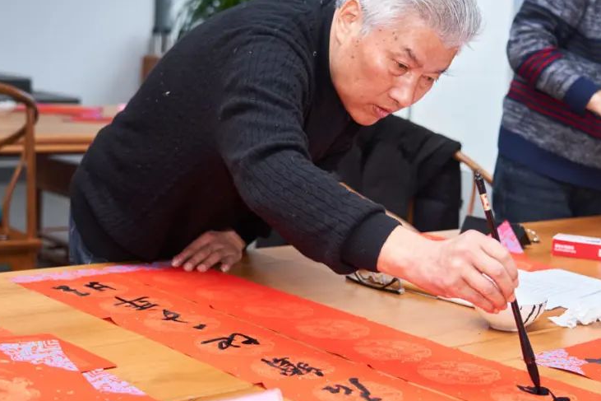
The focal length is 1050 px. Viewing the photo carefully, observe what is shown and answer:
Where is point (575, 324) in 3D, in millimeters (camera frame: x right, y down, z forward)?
(408, 183, 1540)

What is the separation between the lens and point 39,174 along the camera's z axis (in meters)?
4.44

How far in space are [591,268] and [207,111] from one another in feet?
2.75

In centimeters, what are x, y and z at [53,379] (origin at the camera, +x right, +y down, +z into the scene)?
(-27, 20, 116)

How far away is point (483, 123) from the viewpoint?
21.1ft

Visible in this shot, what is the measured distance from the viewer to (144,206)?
5.48 ft

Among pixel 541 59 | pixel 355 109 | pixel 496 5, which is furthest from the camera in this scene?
pixel 496 5

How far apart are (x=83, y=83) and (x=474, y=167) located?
4886mm

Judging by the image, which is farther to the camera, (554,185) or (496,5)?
(496,5)

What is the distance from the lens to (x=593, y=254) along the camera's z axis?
2000 mm

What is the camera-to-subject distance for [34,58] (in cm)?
656

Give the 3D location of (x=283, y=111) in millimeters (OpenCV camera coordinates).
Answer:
(-23, -116, 1381)

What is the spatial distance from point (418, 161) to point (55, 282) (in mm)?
1460

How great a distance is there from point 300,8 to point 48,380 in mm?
674

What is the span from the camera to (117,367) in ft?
4.02

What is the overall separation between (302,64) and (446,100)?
5319 mm

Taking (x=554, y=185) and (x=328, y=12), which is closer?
(x=328, y=12)

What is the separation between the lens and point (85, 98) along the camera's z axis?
683 centimetres

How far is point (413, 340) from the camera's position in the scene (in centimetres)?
141

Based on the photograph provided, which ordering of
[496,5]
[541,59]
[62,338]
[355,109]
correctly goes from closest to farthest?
1. [62,338]
2. [355,109]
3. [541,59]
4. [496,5]

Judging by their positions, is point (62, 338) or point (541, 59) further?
point (541, 59)

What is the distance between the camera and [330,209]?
1288 millimetres

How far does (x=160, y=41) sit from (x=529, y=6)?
186 inches
